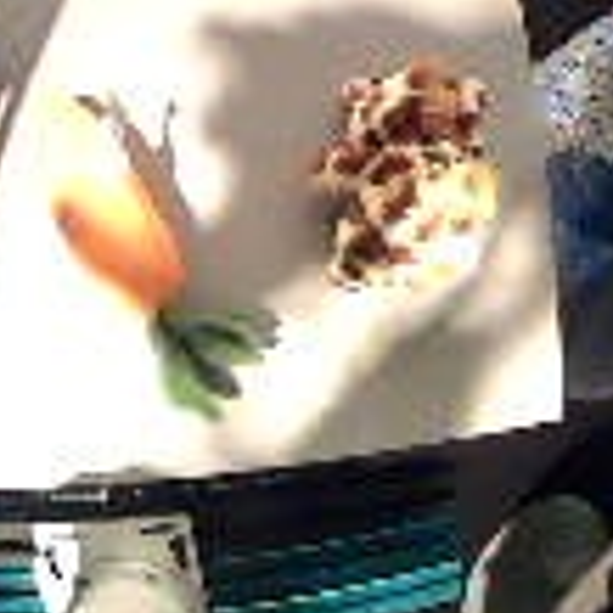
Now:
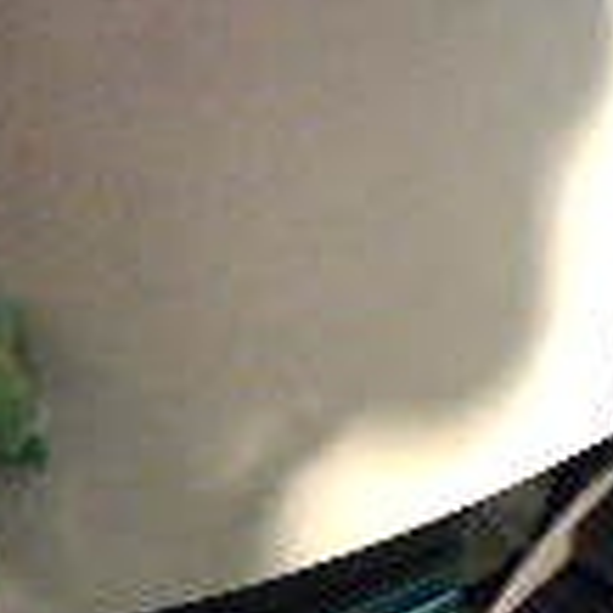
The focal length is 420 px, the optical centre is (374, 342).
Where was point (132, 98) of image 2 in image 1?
[293, 237]
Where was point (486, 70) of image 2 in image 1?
hidden
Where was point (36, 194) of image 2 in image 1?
[257, 270]
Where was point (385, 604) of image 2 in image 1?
[408, 534]
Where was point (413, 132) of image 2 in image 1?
hidden
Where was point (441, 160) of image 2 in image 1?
hidden
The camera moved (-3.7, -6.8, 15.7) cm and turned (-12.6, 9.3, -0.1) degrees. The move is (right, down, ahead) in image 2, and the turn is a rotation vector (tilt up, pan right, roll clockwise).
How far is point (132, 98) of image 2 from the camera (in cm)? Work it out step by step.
In image 1: (293, 237)
Lens distortion: too large to triangulate
Depth by eye ≈ 8.6 cm
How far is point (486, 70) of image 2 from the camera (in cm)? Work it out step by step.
In image 1: hidden, so can't triangulate
Depth by eye ≈ 13.0 cm
